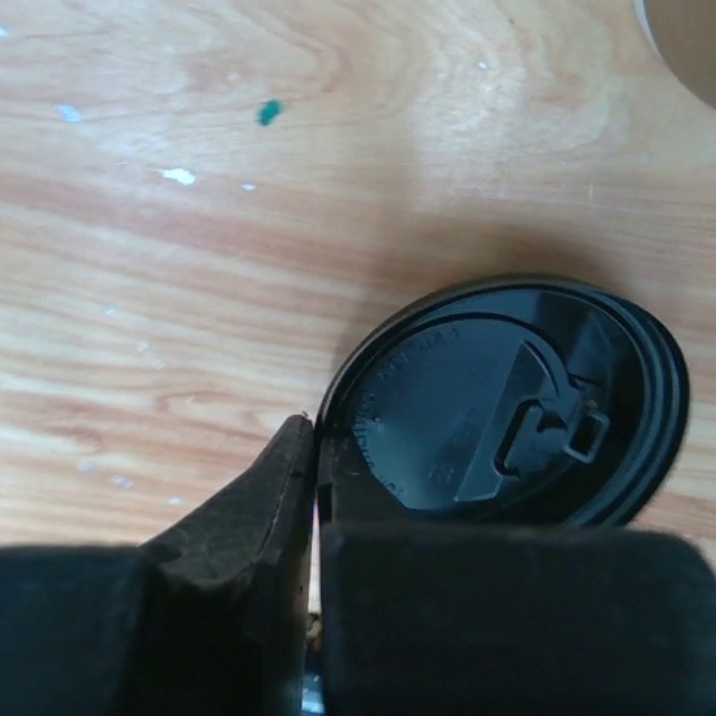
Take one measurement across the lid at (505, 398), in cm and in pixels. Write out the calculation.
Actual size ≈ 8.9 cm
Edge pixels: (328, 394), (687, 403)
Apparent size = √((687 − 328)² + (403 − 394)²) = 359 px
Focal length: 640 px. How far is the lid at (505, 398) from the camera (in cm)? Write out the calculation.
Depth = focal length × actual size / apparent size = 640 × 8.9 / 359 = 15.9 cm
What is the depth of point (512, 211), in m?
0.147
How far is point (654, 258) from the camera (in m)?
0.152
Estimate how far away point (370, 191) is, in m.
0.146
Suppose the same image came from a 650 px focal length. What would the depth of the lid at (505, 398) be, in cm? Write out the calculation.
Depth = focal length × actual size / apparent size = 650 × 8.9 / 359 = 16.1 cm
